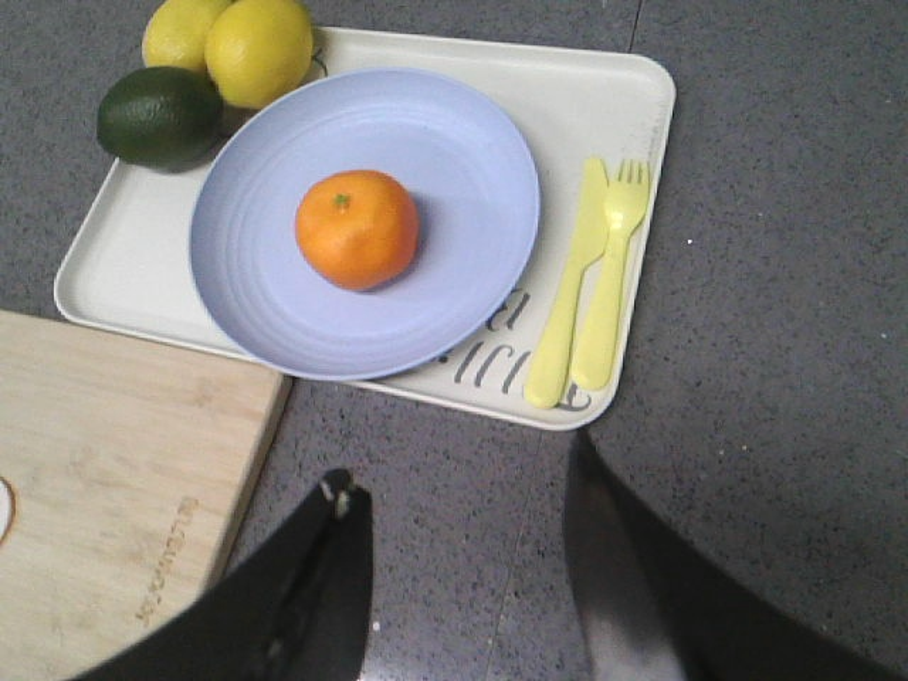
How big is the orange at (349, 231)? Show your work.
Physical size ≈ 7.2 cm
Edge pixels: (300, 248), (415, 210)
Size in the image = √((415 − 300)² + (248 − 210)²) = 121 px
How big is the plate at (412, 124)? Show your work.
Physical size ≈ 22.4 cm
Edge pixels: (215, 323), (513, 125)
Size in the image = √((513 − 215)² + (323 − 125)²) = 358 px
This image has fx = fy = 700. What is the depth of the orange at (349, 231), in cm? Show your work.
Depth = focal length × physical size ÷ size in the image = 700 × 7.2 ÷ 121 = 41.7 cm
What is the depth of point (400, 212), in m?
0.405
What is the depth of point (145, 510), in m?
0.408
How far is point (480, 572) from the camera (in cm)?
37.5
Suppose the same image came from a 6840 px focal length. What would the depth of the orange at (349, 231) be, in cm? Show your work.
Depth = focal length × physical size ÷ size in the image = 6840 × 7.2 ÷ 121 = 407.0 cm
